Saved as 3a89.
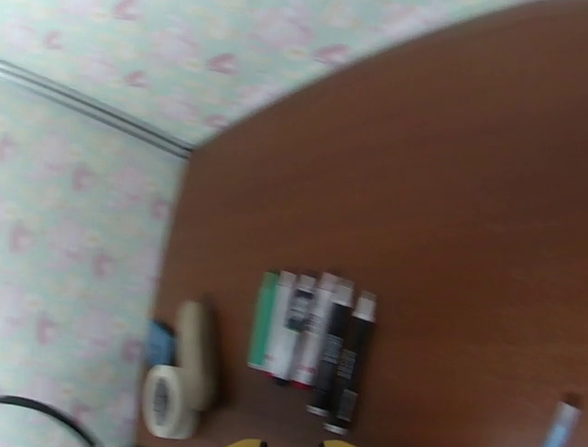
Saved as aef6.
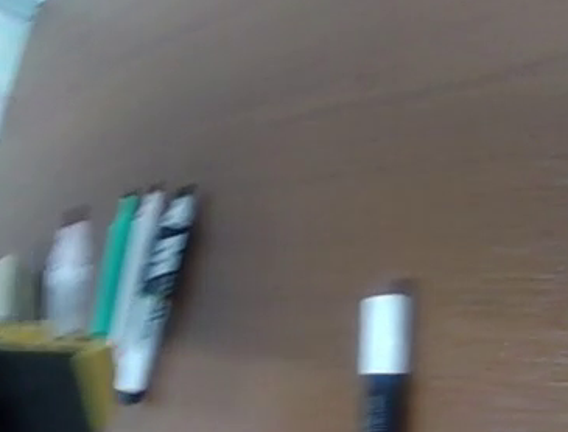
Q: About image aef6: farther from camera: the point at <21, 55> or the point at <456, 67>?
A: point at <21, 55>
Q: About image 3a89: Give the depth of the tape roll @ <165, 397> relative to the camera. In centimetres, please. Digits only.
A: 52.7
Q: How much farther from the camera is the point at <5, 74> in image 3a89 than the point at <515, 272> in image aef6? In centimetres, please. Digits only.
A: 33.7
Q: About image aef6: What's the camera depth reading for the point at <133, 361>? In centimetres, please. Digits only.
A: 36.8
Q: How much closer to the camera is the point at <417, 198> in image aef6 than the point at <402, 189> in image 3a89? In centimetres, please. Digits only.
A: 10.6
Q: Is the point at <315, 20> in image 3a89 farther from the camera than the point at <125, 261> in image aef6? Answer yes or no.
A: yes
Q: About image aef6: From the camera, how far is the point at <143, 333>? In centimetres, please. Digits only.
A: 36.9
